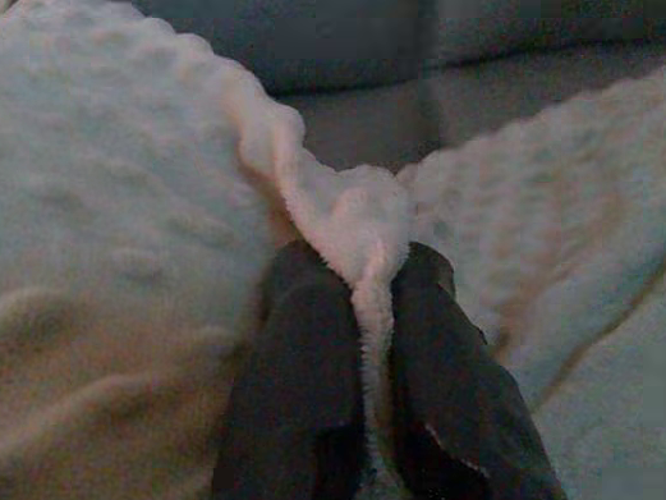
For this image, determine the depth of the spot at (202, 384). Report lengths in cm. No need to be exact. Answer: I'd say 7 centimetres.
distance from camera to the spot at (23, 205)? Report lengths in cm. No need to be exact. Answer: 8 centimetres or so.
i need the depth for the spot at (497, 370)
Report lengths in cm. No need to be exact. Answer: Roughly 7 centimetres from the viewpoint.
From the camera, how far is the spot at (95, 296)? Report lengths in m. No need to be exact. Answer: 0.07 metres from the camera.
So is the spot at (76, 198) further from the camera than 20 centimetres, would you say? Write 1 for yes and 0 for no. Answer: 0
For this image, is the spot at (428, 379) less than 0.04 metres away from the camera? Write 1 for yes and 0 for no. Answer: 0
